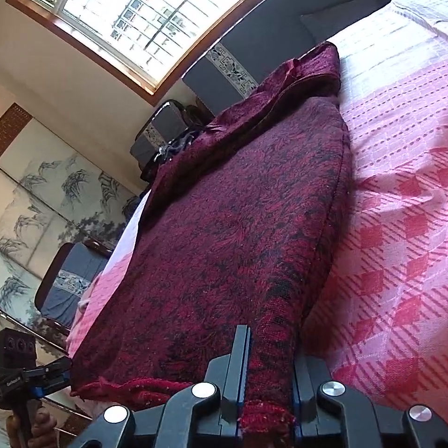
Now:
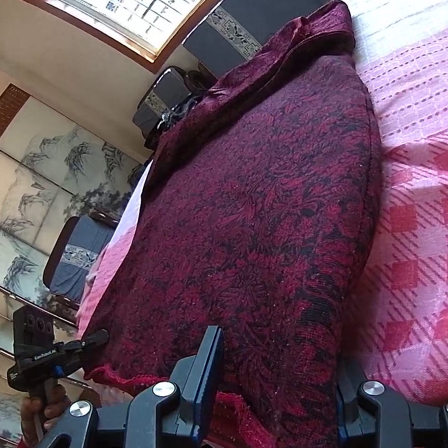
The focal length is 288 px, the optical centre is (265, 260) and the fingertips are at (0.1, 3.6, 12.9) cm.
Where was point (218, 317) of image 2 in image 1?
[211, 326]
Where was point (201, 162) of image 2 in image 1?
[197, 194]
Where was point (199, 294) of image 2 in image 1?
[194, 308]
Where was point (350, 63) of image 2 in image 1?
[334, 103]
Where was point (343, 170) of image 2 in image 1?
[312, 190]
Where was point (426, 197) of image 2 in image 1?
[391, 218]
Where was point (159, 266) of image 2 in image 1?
[156, 286]
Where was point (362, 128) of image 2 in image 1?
[335, 158]
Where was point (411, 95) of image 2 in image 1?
[384, 132]
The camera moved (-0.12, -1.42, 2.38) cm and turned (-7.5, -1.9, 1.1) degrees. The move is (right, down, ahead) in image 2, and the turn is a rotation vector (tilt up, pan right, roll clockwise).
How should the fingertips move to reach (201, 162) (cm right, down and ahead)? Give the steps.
Match in image 1: (197, 194)
Lens distortion: small
Corrected for the turn = (197, 194) rotated by (7.5, 1.9, -1.1) degrees = (203, 155)
Parallax in y = 155 - 162 = -7 px, too small to triangulate
Depth by eye ≈ 33.3 cm
Right of the camera ≈ -7.8 cm
Down from the camera ≈ -12.0 cm
Offset = (right, down, depth) - fingertips = (-7.8, -12.0, 33.3) - (0.1, 3.6, 12.9) = (-7.9, -15.6, 20.4) cm
Is that point where the fingertips would close? no
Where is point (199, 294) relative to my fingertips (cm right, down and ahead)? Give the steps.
Match in image 1: (194, 308)
Lens distortion: small
Corrected for the turn = (194, 308) rotated by (7.5, 1.9, -1.1) degrees = (205, 271)
Parallax in y = 271 - 294 = -23 px
Pixels from centre = 271 - 260 = 11 px
Depth = (focal length * move down - pixels from centre * move ahead) / parallax = (288 * (-1.42) - 11 * 2.38) / (-23) = (-408.96 - 26.18) / (-23) = -435.14 / (-23) = 18.9 cm
Right of the camera = (x - centre x) * depth / focal length = (199 - 265) * 18.9 / 288 = -4.3 cm
Down from the camera = (y - centre y) * depth / focal length = (294 - 260) * 18.9 / 288 = 2.2 cm
Offset = (right, down, depth) - fingertips = (-4.3, 2.2, 18.9) - (0.1, 3.6, 12.9) = (-4.4, -1.4, 6.0) cm
Is that point where the fingertips would close? no
